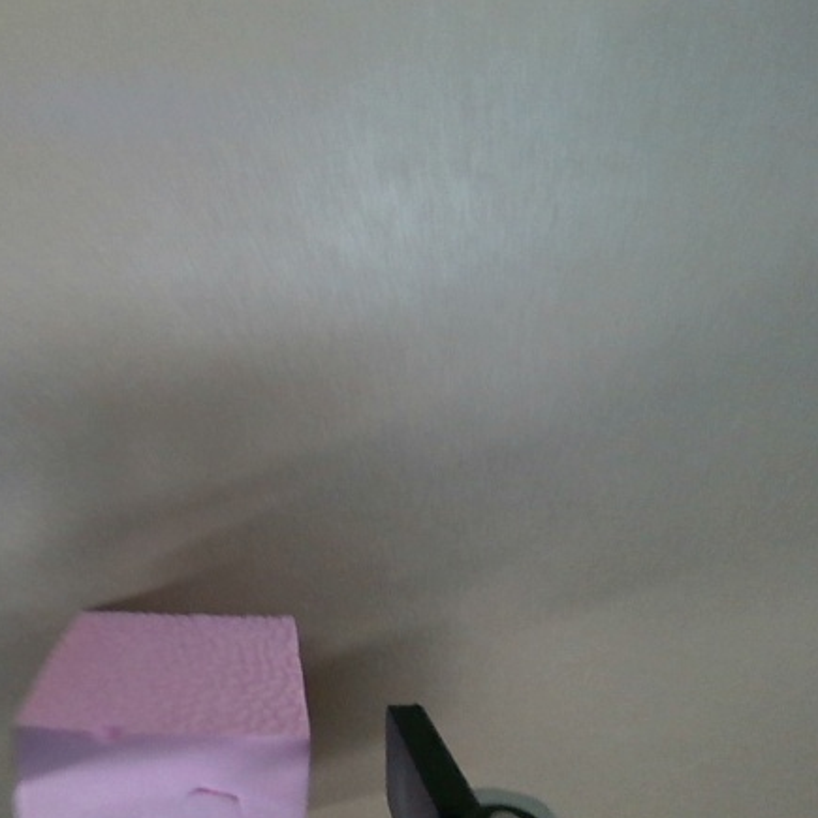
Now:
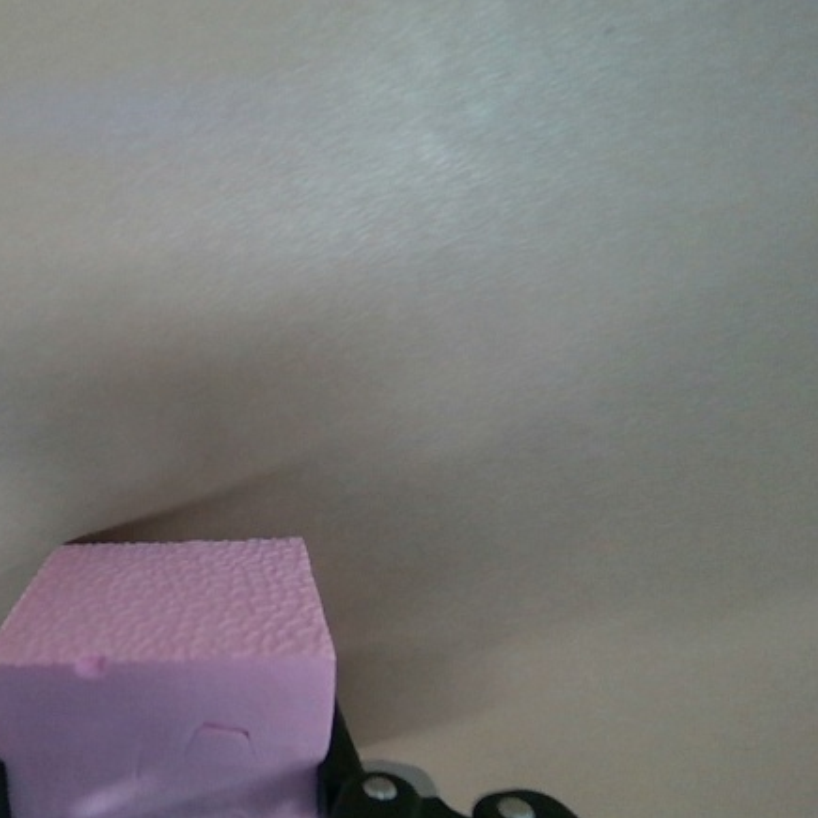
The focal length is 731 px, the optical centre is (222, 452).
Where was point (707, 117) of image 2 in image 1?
[633, 279]
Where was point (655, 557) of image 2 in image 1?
[595, 650]
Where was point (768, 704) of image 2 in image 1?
[698, 781]
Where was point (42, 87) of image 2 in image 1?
[65, 240]
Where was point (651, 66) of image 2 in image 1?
[585, 237]
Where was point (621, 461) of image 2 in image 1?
[564, 566]
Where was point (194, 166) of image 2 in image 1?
[194, 309]
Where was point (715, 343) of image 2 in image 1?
[644, 467]
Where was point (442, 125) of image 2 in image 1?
[408, 280]
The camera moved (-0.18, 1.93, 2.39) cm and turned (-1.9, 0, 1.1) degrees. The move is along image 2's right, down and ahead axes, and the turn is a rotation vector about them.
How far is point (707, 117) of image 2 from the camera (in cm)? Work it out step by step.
Same point in image 1: (633, 279)
Lens distortion: small
Corrected for the turn = (633, 279) rotated by (1.9, 0, -1.1) degrees = (633, 245)
Disparity in y = 245 - 117 = 128 px
Pixels from centre = 245 - 452 = -207 px
Depth = (focal length * move down - pixels from centre * move ahead) / disparity = (731 * 1.93 - (-207) * 2.39) / 128 = (1410.83 - (-494.73)) / 128 = 1905.56 / 128 = 14.9 cm
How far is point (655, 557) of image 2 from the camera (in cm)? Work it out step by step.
Same point in image 1: (595, 650)
Lens distortion: small
Corrected for the turn = (595, 650) rotated by (1.9, 0, -1.1) degrees = (595, 617)
Disparity in x = 595 - 655 = -60 px
Pixels from centre = 595 - 222 = 373 px
Depth = (focal length * move right - pixels from centre * move ahead) / disparity = (731 * (-0.18) - 373 * 2.39) / (-60) = (-131.58 - 891.47) / (-60) = -1023.05 / (-60) = 17.1 cm
